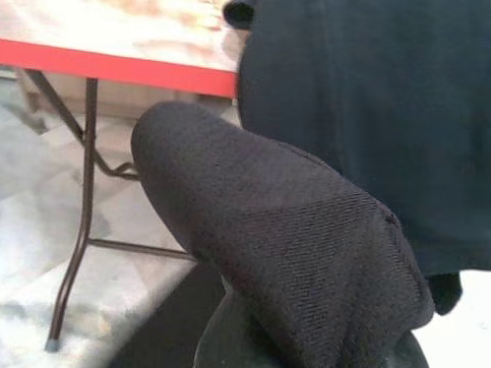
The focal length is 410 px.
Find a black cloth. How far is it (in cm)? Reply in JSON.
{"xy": [315, 256], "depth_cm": 6.1}
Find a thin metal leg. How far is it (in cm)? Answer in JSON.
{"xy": [89, 195], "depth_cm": 80.6}
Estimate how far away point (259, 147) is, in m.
0.080
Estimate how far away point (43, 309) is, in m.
0.907
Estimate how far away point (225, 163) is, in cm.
7.6
